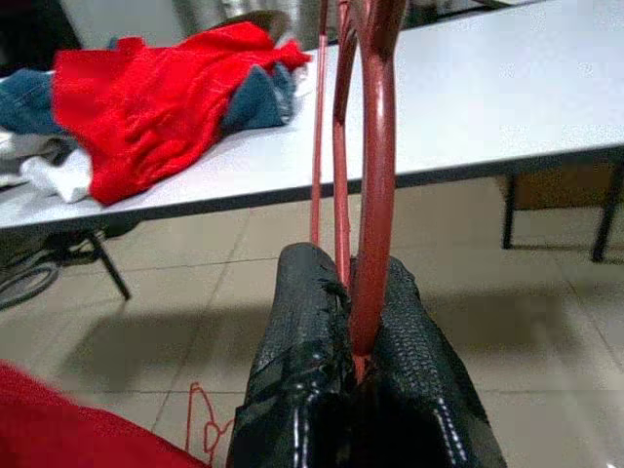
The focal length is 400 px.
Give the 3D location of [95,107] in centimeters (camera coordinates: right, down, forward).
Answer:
(-26.8, -15.0, 48.9)

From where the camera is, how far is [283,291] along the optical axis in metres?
0.07

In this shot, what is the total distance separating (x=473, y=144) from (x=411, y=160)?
0.06 m

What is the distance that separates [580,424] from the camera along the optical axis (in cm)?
80.1

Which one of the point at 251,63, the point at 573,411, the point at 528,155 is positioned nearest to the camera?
the point at 528,155

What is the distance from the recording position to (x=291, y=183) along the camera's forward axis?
15.65 inches

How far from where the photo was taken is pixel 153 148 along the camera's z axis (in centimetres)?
45.8

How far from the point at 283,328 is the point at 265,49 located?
643mm

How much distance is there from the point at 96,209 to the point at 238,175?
0.535 feet

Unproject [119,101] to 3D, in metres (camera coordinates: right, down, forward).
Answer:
(-0.236, -0.156, 0.486)

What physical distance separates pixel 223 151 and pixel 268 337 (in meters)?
0.46

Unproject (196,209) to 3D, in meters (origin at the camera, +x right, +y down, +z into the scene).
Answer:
(-0.119, -0.020, 0.413)

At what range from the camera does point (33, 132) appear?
49.4cm

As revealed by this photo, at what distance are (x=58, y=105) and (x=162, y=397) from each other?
87.7 cm

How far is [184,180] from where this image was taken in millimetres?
451

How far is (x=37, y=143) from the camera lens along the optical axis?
0.51m

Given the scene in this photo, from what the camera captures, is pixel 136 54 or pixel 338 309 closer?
pixel 338 309

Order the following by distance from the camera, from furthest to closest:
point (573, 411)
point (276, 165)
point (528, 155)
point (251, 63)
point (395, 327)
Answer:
point (573, 411) → point (251, 63) → point (276, 165) → point (528, 155) → point (395, 327)

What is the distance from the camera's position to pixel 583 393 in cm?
84.4

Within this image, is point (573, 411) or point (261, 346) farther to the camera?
point (573, 411)

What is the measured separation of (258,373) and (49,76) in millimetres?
575

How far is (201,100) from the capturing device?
19.36 inches

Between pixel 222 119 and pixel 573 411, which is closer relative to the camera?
pixel 222 119
